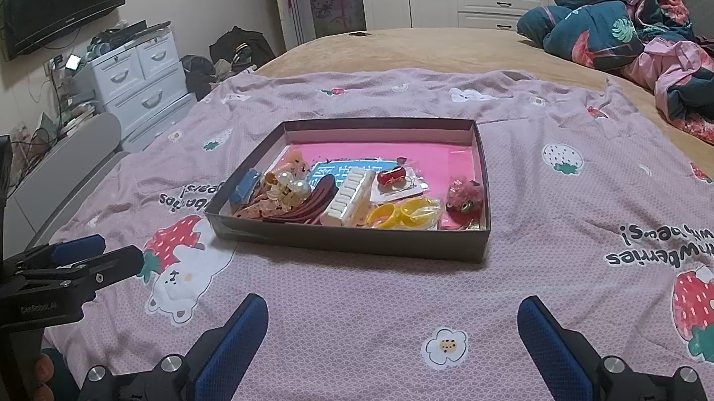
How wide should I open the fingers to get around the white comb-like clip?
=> Probably around 3.5 centimeters.
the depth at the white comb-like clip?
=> 29.1 centimeters or so.
